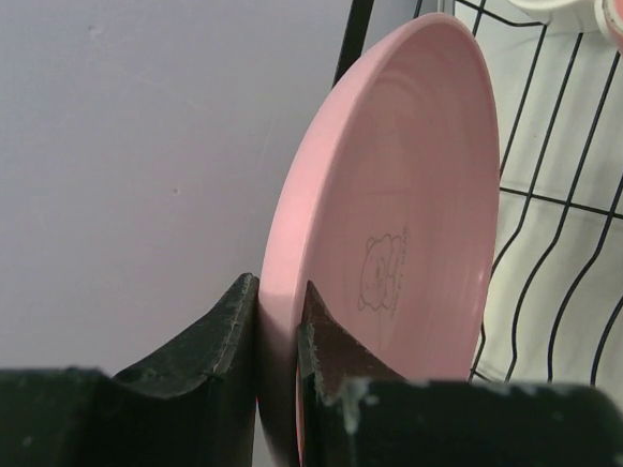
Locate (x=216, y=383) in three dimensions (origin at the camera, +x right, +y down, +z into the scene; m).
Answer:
(-0.014, 0.022, 0.068)

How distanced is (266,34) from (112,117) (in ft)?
0.459

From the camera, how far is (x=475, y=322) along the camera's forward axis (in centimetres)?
26.5

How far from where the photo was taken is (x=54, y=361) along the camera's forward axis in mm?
267

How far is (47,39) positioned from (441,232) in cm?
25.9

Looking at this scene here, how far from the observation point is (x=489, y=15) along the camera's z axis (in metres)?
0.379

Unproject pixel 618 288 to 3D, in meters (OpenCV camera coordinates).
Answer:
(0.181, 0.033, 0.278)

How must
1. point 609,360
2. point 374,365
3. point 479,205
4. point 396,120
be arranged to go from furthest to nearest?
1. point 609,360
2. point 479,205
3. point 396,120
4. point 374,365

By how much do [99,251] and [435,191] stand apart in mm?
203

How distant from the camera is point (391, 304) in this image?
0.217 metres

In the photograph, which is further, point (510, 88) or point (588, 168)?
point (510, 88)

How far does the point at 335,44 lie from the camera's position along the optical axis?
39.7 cm

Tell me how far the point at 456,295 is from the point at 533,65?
19.0cm

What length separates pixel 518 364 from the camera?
0.323 m

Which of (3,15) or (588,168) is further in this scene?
(588,168)

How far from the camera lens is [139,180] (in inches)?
11.83

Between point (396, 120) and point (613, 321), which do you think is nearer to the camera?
point (396, 120)

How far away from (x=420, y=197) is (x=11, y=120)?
0.772ft

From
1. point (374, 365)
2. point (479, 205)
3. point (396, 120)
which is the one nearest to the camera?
point (374, 365)

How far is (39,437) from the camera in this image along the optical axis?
0.100ft

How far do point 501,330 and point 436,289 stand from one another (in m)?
0.121

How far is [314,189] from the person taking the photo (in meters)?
0.115

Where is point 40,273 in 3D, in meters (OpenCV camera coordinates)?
(-0.160, 0.024, 0.266)
